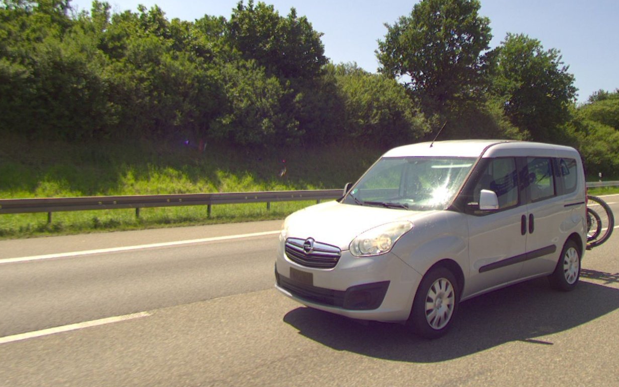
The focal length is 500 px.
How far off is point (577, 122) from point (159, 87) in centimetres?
3896

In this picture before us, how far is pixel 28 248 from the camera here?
902 centimetres

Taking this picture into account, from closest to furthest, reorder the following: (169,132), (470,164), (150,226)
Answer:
(470,164) → (150,226) → (169,132)

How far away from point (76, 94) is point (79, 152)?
1.85m

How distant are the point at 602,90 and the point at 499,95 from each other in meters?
31.4

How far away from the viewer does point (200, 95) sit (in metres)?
20.5

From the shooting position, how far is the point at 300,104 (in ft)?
73.8

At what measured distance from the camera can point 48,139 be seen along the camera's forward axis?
16796 millimetres

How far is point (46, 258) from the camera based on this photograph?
26.1 feet

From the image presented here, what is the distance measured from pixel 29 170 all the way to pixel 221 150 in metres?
7.43

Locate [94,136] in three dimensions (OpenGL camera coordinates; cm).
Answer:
(-768, 199, -1799)

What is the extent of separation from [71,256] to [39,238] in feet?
8.54

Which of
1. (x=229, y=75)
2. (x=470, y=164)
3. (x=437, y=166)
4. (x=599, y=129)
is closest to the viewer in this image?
(x=470, y=164)

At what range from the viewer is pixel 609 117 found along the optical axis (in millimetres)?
54753

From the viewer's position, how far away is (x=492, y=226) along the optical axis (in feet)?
16.3

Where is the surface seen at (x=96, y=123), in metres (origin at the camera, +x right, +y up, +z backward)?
(-7.39, 2.34, -17.40)

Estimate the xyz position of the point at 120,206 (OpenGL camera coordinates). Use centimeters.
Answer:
(-450, -29, -1205)

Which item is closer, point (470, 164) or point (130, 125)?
point (470, 164)

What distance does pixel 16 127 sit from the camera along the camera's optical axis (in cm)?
1634

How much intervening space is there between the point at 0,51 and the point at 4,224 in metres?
8.07

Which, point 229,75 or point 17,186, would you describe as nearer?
point 17,186

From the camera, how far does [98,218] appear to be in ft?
38.2

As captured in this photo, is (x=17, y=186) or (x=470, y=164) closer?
(x=470, y=164)
